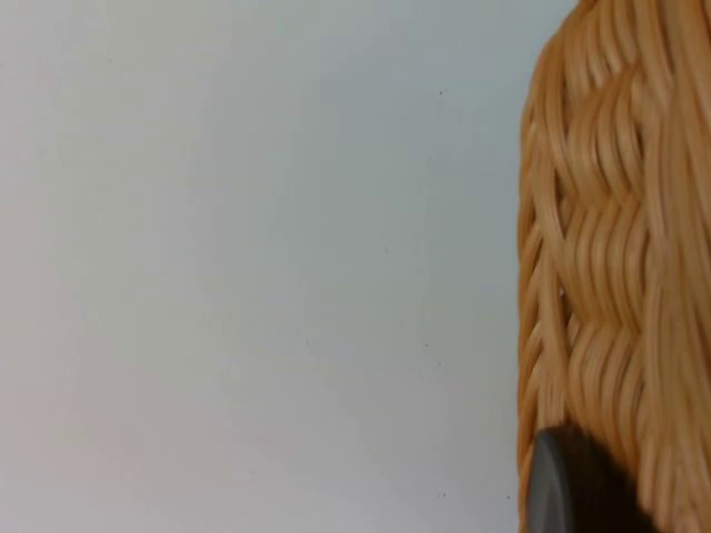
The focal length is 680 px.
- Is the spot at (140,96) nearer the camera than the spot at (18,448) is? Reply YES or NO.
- NO.
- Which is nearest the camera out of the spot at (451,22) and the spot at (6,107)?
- The spot at (6,107).
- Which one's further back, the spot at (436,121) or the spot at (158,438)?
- The spot at (436,121).
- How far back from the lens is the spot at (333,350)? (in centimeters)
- 28.0 centimeters.
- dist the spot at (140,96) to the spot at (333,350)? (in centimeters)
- 12.6 centimeters.
